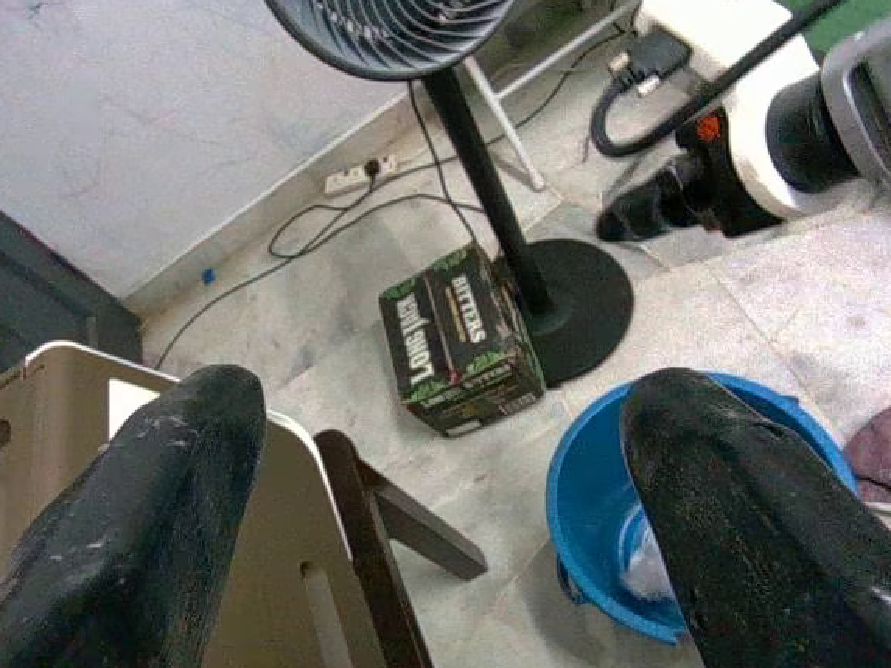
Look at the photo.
- i need to know: does the fan go farther from the camera or closer to the camera when it's moved to the black box @ [467, 370]?
- Farther.
- Should the fan go down or up in the frame in order to reach the black box @ [467, 370]?
- Down.
- Is the black box @ [467, 370] less than 9 cm wide? True or false?
- False.
